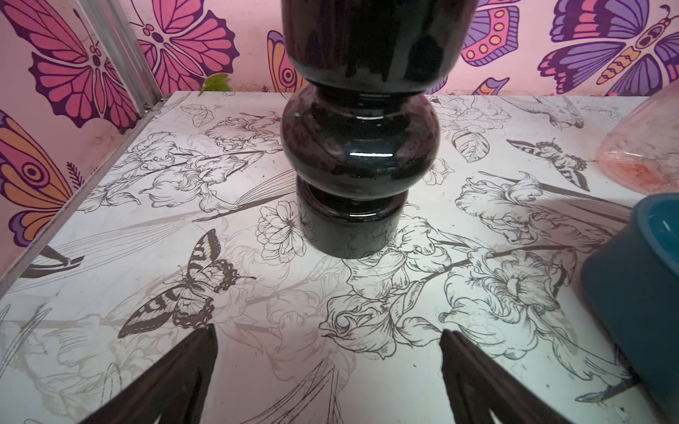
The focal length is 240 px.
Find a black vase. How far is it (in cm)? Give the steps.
Pixel: (357, 189)
Endpoints: (281, 128), (438, 129)
Span in pixels = √((438 − 281)² + (129 − 128)²) = 157 px
Actual span ≈ 9.0 cm
Distance from the camera = focal length × actual span / span in pixels = 240 × 9.0 / 157 = 13.8 cm
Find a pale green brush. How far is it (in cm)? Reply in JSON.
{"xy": [215, 83], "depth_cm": 37.4}
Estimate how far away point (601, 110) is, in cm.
34.8
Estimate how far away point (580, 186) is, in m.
0.250
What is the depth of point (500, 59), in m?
0.368
